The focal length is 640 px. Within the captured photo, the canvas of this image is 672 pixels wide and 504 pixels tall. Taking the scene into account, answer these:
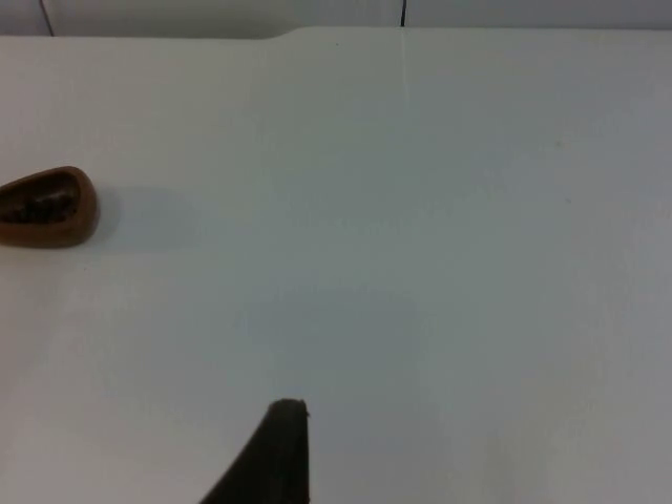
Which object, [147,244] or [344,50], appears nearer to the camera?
[147,244]

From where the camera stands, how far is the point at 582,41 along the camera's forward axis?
2.356 ft

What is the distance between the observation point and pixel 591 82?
2.191ft

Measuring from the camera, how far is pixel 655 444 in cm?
41.1

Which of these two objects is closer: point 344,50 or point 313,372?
point 313,372

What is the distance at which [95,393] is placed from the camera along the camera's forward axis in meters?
0.429

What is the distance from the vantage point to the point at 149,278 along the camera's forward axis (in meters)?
0.492

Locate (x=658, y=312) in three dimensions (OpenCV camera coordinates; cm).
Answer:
(24.0, 3.1, 47.8)

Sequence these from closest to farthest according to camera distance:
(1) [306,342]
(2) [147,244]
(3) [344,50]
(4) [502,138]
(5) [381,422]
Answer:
1. (5) [381,422]
2. (1) [306,342]
3. (2) [147,244]
4. (4) [502,138]
5. (3) [344,50]

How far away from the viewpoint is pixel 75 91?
644mm

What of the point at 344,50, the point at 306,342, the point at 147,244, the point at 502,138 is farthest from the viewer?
the point at 344,50

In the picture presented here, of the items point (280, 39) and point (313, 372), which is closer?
point (313, 372)

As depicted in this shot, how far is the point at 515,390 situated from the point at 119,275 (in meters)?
0.303

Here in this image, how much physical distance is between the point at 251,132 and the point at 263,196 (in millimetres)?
89

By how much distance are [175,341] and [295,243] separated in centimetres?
12.6

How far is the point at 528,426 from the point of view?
41.7cm

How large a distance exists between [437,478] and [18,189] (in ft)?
1.294

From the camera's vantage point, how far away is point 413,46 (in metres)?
0.707

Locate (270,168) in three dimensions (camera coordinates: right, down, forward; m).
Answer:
(-0.058, -0.092, 0.576)

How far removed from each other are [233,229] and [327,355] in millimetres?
144

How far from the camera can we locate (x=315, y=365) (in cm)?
44.4

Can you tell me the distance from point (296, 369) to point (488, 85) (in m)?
0.387

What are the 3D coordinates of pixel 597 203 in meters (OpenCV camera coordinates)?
(0.225, -0.057, 0.552)
